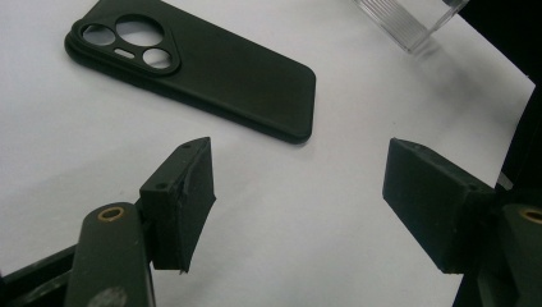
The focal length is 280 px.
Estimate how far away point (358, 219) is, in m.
0.192
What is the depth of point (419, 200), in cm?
8.6
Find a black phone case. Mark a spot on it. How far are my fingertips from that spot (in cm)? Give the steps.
Where the fingertips would meet: pixel (295, 158), depth: about 11.2 cm
Black phone case: pixel (226, 76), depth: about 19.4 cm
Forward = object depth - fingertip depth = 19.4 - 11.2 = 8.2 cm
Right of the fingertips: about -4.1 cm
Down from the fingertips: about -5.6 cm
Distance = sqrt(forward^2 + right^2 + down^2) = sqrt(8.2^2 + (-4.1)^2 + (-5.6)^2) = 10.7 cm
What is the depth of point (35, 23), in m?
0.167
